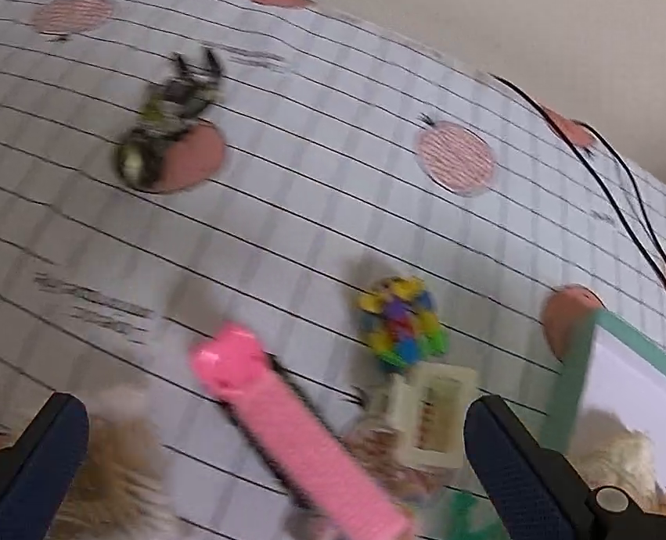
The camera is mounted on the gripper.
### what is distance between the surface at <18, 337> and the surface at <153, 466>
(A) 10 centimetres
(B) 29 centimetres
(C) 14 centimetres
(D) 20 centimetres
A

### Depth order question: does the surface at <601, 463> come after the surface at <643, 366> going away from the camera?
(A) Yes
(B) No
B

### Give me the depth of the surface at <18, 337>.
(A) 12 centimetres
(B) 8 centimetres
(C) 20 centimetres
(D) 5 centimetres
C

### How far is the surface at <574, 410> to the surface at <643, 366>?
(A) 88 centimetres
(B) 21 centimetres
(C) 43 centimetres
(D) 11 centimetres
D

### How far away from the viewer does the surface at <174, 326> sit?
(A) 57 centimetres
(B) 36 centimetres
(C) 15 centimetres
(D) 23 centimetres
D

